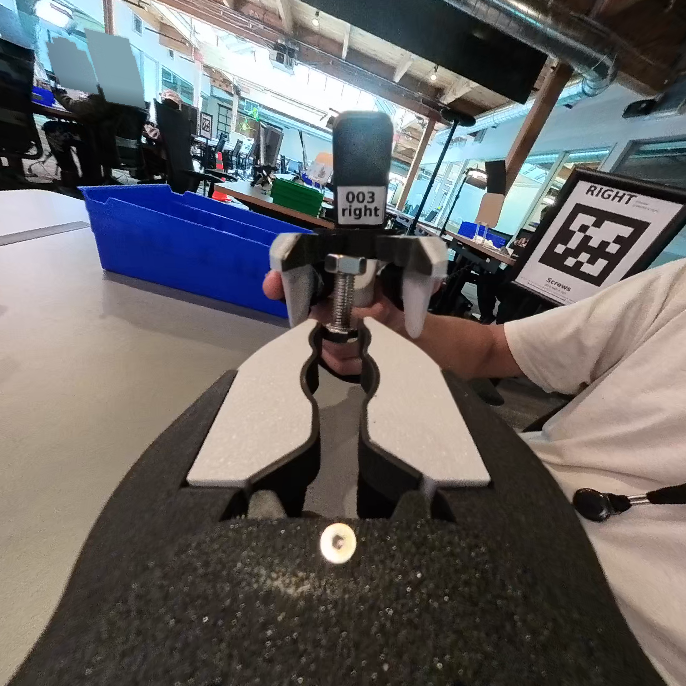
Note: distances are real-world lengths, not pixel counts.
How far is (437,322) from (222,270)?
0.311 meters

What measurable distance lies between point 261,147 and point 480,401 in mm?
3068

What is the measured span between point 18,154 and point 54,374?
316.0 centimetres

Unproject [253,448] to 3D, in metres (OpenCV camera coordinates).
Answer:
(-0.021, 0.025, 0.069)

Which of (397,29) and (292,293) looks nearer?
(292,293)

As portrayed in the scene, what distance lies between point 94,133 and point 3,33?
89.0cm

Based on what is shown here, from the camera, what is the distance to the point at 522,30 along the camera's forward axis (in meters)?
2.756

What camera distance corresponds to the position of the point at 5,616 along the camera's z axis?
125 mm

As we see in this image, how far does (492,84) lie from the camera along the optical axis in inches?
133.14

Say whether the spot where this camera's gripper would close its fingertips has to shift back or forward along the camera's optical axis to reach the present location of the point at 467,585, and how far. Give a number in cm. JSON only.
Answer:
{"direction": "back", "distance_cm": 9.9}

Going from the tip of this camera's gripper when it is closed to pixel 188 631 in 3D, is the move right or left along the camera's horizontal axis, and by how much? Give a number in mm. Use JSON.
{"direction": "left", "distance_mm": 20}

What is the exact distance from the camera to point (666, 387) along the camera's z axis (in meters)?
0.304

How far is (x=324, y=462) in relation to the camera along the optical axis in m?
0.243

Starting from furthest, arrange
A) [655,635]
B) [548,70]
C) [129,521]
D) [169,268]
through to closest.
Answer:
[548,70]
[169,268]
[655,635]
[129,521]

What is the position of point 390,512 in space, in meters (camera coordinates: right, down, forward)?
(0.036, 0.128, 0.218)

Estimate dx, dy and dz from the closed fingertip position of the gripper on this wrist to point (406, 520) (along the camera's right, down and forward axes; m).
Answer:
(0.013, 0.043, -0.088)

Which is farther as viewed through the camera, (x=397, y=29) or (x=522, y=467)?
(x=397, y=29)

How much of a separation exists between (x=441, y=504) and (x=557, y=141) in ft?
19.361

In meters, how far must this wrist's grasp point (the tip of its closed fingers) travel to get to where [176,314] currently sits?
0.303

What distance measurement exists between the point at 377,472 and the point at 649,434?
0.398 metres

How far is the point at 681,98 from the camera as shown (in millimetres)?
2931

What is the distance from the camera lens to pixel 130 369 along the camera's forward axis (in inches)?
10.43

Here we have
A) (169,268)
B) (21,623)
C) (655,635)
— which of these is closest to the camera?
(21,623)

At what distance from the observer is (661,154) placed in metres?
3.194

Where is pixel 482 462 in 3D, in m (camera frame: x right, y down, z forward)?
(0.032, 0.027, 0.066)

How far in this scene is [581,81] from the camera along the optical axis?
3.203 m

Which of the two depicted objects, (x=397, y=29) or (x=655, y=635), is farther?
(x=397, y=29)
